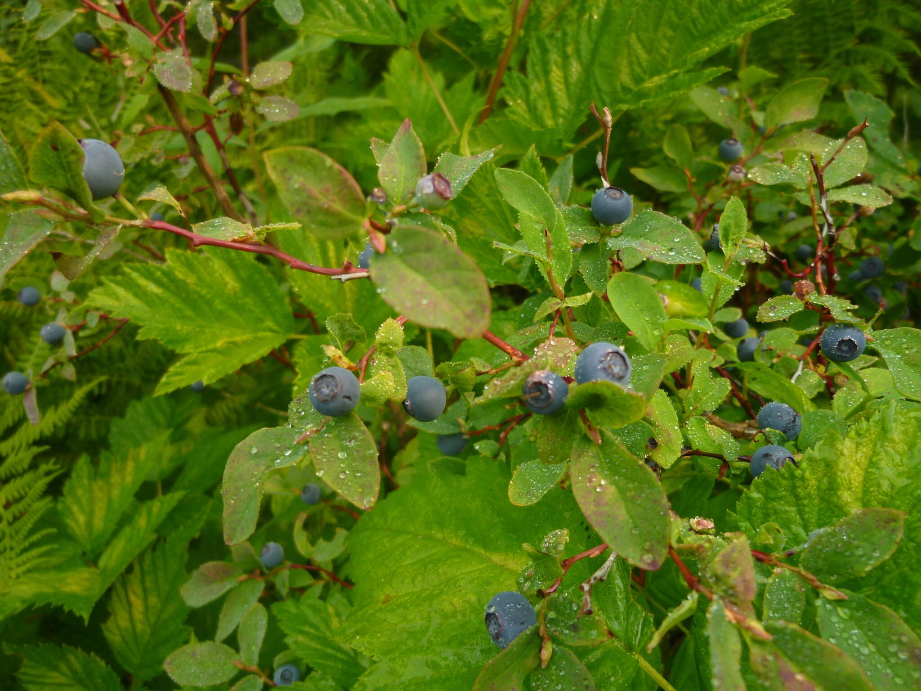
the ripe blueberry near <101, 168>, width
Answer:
0.008 m.
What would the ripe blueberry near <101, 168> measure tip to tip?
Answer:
0.011 m.
